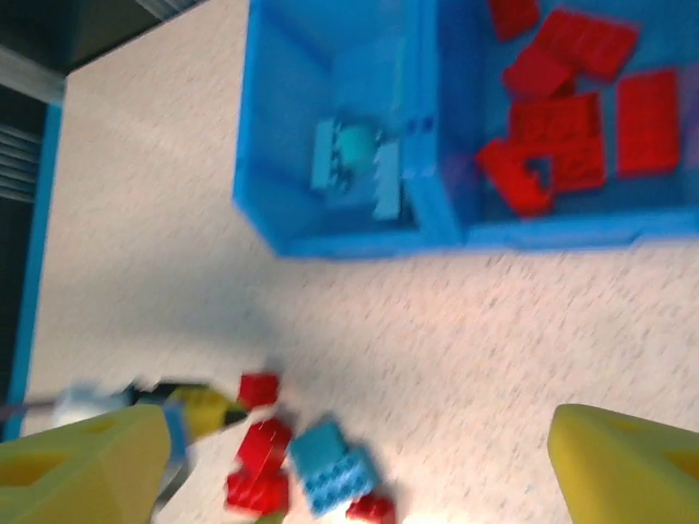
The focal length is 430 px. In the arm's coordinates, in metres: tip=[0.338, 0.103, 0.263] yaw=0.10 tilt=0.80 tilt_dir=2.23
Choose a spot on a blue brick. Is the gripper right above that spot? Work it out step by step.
Blue brick: pixel (319, 448)
Going straight down, the gripper lands at: (526, 371)
Offset right in the picture: about -0.168 m
Offset up in the picture: about -0.065 m
Picture right, in the arm's axes = (cos(yaw), sin(yaw)) = (cos(0.10), sin(0.10)) = (0.995, 0.100)
Picture up, in the arm's axes = (-sin(yaw), cos(yaw)) = (-0.100, 0.995)
Move = offset right * picture right + offset up * picture up = -0.168 * (0.995, 0.100) + (-0.065) * (-0.100, 0.995) = (-0.161, -0.081) m
Goal = tip + move = (0.338, 0.103) + (-0.161, -0.081) = (0.177, 0.022) m
Distance to move = sqrt((-0.161)^2 + (-0.081)^2) = 0.180 m
Lined up (within 0.02 m)? 0.180 >= 0.02, so no
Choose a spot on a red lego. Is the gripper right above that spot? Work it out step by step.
Red lego: pixel (265, 442)
Going straight down, the gripper lands at: (526, 371)
Offset right in the picture: about -0.220 m
Offset up in the picture: about -0.063 m
Picture right, in the arm's axes = (cos(yaw), sin(yaw)) = (cos(0.10), sin(0.10)) = (0.995, 0.100)
Picture up, in the arm's axes = (-sin(yaw), cos(yaw)) = (-0.100, 0.995)
Move = offset right * picture right + offset up * picture up = -0.220 * (0.995, 0.100) + (-0.063) * (-0.100, 0.995) = (-0.213, -0.085) m
Goal = tip + move = (0.338, 0.103) + (-0.213, -0.085) = (0.125, 0.018) m
Distance to move = sqrt((-0.213)^2 + (-0.085)^2) = 0.229 m
Lined up (within 0.02 m)? 0.229 >= 0.02, so no
